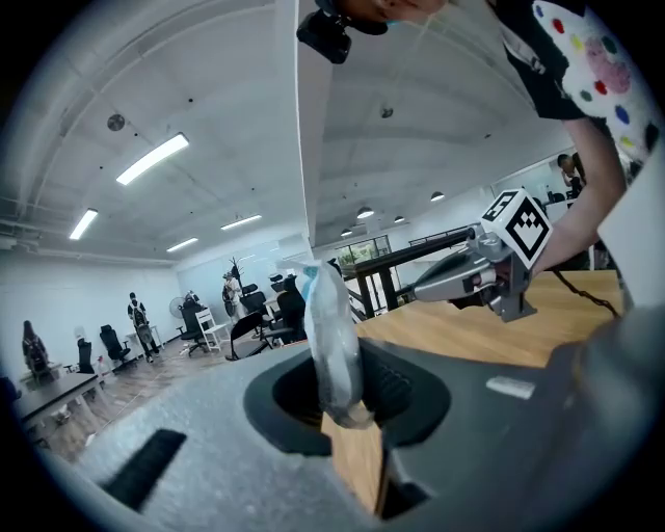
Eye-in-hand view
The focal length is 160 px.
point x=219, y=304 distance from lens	4.63 meters
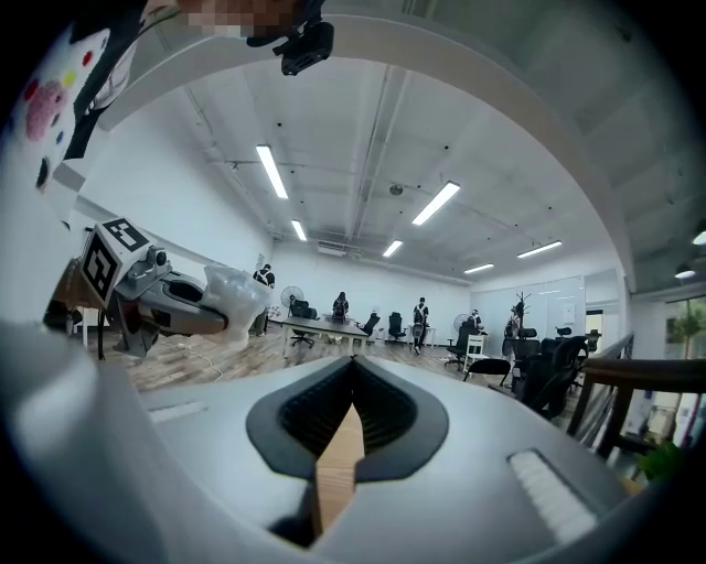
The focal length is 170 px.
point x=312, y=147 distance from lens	2.33 meters
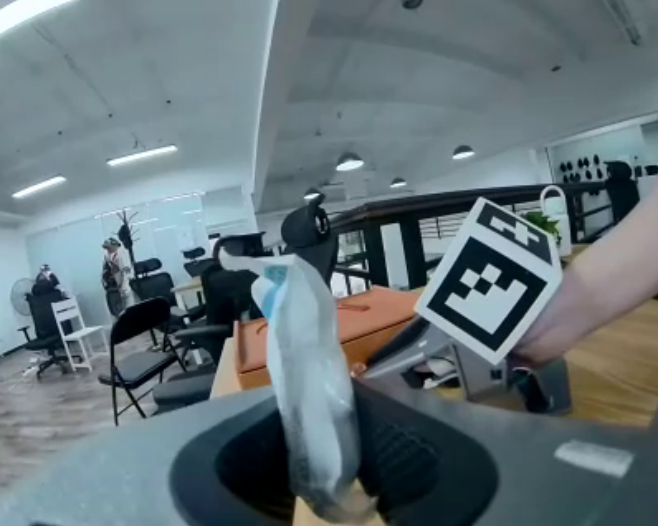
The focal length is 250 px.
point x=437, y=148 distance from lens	6.65 meters
